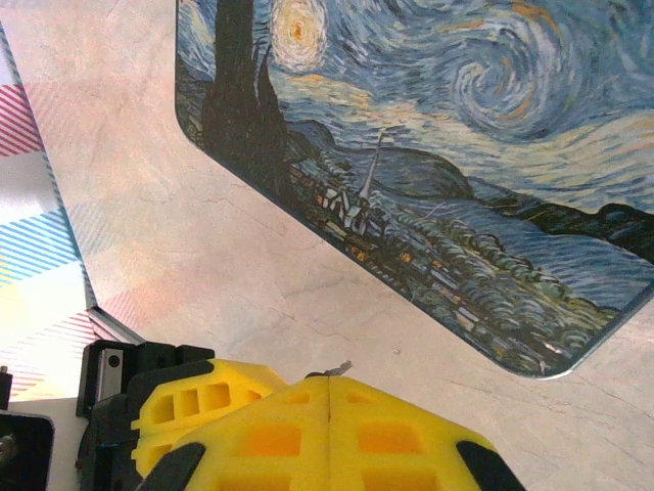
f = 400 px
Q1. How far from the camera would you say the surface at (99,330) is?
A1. The surface at (99,330) sits about 65.8 cm away.

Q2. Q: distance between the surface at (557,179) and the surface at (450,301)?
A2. The distance is about 7.9 cm.

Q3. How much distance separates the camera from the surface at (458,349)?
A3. Roughly 21.6 cm.

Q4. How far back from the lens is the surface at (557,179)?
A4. 15.6 cm, roughly.

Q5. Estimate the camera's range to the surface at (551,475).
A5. Looks like 20.7 cm.

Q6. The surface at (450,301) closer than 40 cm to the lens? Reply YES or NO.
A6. YES

